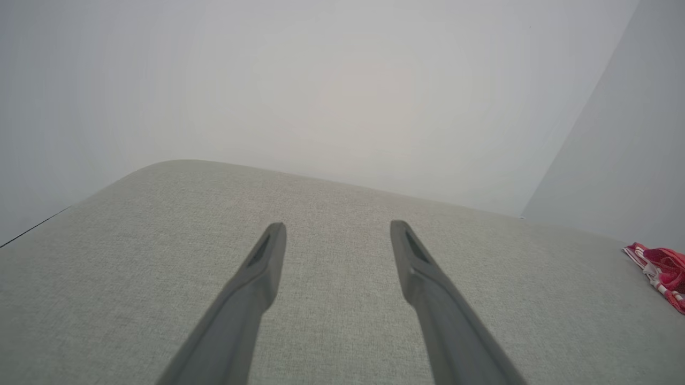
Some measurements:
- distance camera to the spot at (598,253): 43.9 cm
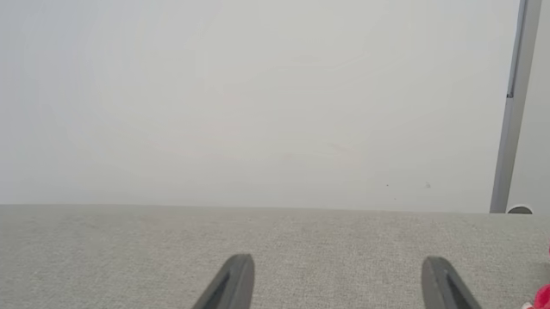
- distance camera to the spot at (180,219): 46.7 cm
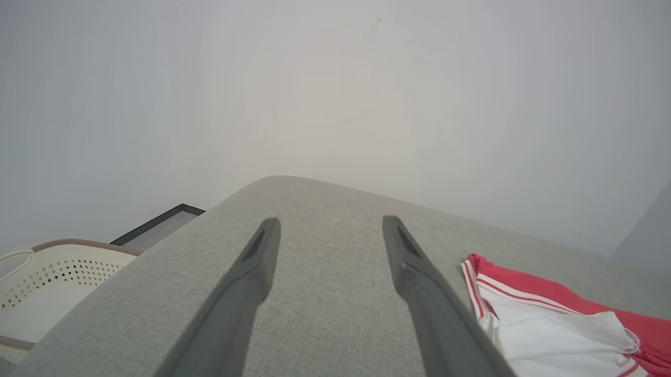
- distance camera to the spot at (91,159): 64.1 cm
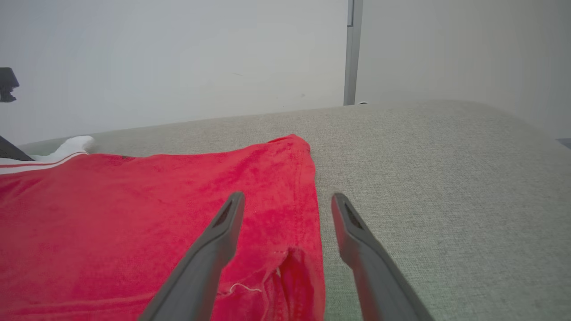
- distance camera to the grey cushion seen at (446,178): 18.6 cm
